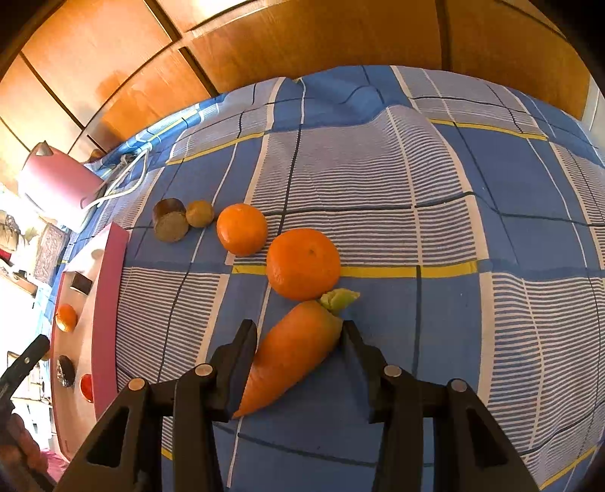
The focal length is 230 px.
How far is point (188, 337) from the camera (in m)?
0.149
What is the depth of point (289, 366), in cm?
10.3
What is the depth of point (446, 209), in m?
0.123
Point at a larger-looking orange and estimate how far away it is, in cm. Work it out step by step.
Pixel: (303, 260)
Opposite edges: (266, 264), (340, 264)
Size in pixels = 340 - 266 = 74 px
True size: about 3.9 cm
Distance = focal length * true size / size in pixels = 230 * 3.9 / 74 = 12.1 cm
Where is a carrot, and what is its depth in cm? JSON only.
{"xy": [307, 333], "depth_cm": 10.3}
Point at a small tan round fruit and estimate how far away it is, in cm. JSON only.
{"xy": [200, 212], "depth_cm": 18.1}
